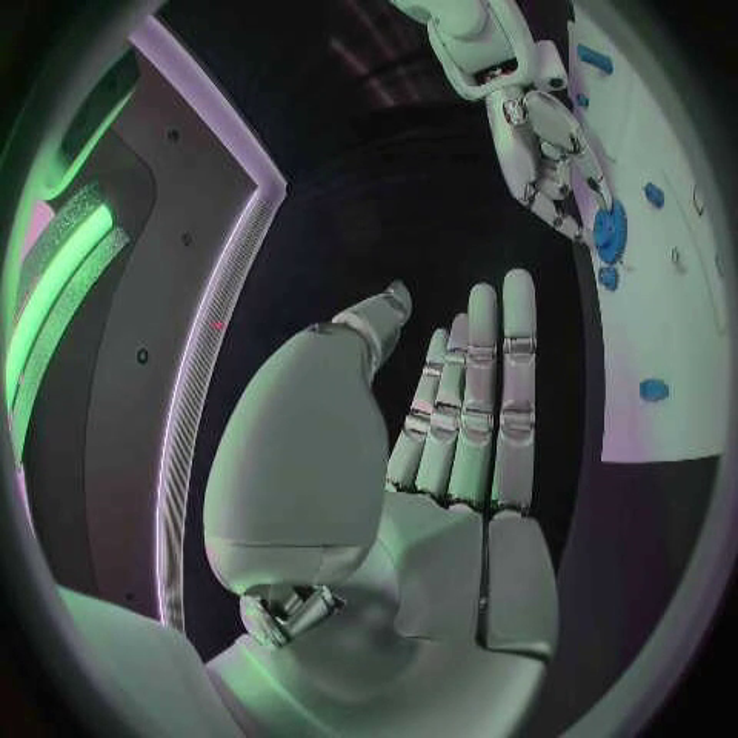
From where this photo was taken, how far away is pixel (295, 174) (m)?
Approx. 1.258 m.

From where this photo was taken, how far away is pixel (340, 196) (m)?
Approx. 0.962 m.

From where this photo was taken, how far away is pixel (199, 239) (m)?
Approx. 0.960 m.

From where this photo was taken, how far away is pixel (217, 351) (m)?
Approx. 1.116 m.

From where this photo was taken, how far away is pixel (508, 263) (m)?
Approx. 0.561 m.

From where this photo was taken, how far away is pixel (354, 214) (m)?
Approx. 0.881 m.

dist pixel (217, 351) to pixel (340, 196) (m)?
Approx. 1.060 m.

